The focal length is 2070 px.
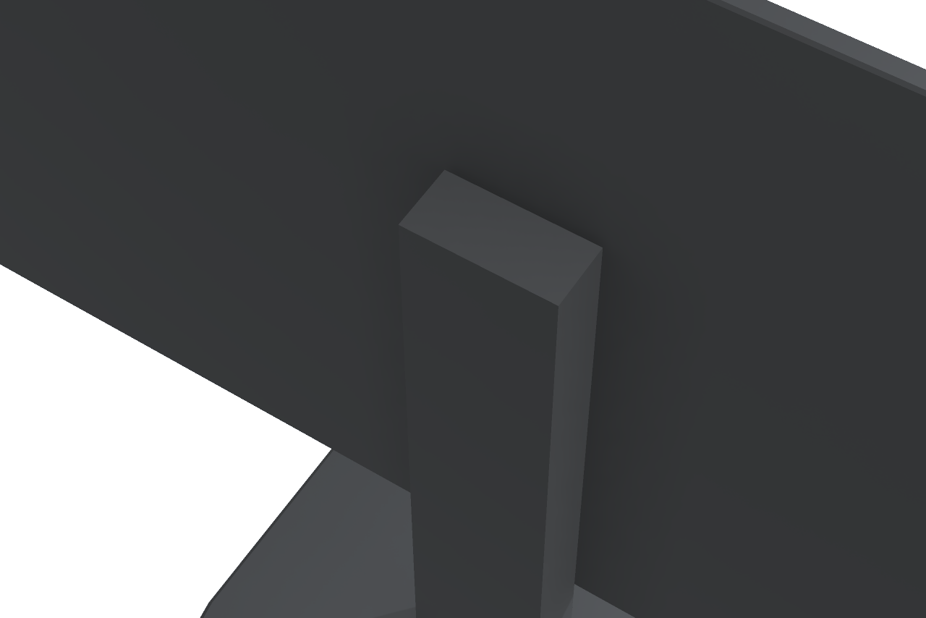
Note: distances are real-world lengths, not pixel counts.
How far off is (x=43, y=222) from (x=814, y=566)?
33.3 centimetres

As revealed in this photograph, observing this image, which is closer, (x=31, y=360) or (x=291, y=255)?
(x=291, y=255)

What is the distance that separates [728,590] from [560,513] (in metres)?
0.064

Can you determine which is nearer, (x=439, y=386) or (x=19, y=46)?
(x=439, y=386)

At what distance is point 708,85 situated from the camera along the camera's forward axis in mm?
528

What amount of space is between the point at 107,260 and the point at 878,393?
338 mm

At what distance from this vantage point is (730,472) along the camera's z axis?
0.654 m

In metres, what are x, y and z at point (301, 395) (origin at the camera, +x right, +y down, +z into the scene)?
(-0.062, 0.033, 0.788)

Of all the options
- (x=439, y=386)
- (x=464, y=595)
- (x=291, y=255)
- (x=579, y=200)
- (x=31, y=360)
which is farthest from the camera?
(x=31, y=360)

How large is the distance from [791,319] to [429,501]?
0.193m

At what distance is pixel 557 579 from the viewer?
0.740 meters

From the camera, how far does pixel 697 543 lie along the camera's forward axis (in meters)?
0.698

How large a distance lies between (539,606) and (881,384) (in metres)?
0.203

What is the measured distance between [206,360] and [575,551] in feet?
0.560

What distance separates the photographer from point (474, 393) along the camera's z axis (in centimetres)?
65.4

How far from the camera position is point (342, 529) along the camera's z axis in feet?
2.813

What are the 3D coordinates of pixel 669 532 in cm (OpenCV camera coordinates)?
(7.0, 7.6, 70.3)

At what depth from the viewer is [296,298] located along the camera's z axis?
0.734 meters

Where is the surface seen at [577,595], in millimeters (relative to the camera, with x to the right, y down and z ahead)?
(47, 116, 839)

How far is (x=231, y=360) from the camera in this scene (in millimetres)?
800

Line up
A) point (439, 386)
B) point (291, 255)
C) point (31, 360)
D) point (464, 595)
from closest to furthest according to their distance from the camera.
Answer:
point (439, 386)
point (291, 255)
point (464, 595)
point (31, 360)

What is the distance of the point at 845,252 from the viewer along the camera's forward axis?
0.545 meters

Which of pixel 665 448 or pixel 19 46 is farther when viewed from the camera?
pixel 19 46
